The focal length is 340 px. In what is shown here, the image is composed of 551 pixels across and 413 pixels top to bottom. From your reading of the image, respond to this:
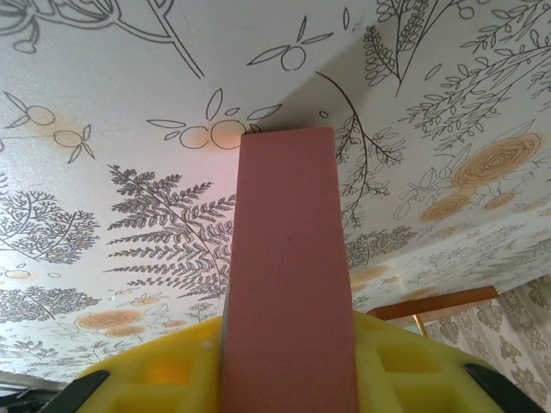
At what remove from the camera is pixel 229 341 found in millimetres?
71

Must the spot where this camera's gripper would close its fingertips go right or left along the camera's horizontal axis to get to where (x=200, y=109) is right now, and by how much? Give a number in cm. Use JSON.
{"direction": "left", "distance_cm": 2.3}

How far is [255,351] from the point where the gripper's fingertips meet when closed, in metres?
0.025

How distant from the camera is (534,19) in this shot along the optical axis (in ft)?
0.294

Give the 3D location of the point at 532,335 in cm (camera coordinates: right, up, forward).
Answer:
(44.6, -22.5, 58.2)

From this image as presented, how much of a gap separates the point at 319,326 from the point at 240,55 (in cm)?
6.5

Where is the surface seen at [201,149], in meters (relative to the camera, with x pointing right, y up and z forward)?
(-0.024, 0.018, 0.105)

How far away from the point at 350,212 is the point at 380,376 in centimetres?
11.4

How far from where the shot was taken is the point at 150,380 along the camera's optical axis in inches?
2.69

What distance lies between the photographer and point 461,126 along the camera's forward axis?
0.411ft

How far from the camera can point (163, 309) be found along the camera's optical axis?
9.37 inches

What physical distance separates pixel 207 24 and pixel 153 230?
93mm

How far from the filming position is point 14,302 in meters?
0.173

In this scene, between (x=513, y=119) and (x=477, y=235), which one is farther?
(x=477, y=235)

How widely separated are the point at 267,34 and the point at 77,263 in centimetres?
13.3

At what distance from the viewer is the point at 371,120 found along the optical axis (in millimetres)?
111

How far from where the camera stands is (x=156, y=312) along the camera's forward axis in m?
0.240

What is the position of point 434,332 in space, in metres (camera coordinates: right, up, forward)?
(0.392, -0.315, 0.836)

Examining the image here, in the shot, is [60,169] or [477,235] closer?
[60,169]

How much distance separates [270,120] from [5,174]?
0.256 ft

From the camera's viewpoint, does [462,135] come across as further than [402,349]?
Yes

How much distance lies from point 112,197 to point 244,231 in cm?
5.9

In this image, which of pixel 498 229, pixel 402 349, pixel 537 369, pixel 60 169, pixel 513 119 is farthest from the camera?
pixel 537 369

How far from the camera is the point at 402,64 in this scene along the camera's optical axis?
93 millimetres

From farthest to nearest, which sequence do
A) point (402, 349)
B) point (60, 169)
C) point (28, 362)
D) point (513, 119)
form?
point (28, 362) > point (513, 119) > point (60, 169) > point (402, 349)

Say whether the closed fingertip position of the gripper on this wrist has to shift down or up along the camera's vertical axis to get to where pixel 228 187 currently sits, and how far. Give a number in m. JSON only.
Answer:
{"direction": "up", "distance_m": 0.042}

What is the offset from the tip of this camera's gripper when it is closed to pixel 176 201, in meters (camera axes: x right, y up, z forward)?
(-0.040, 0.036, 0.033)
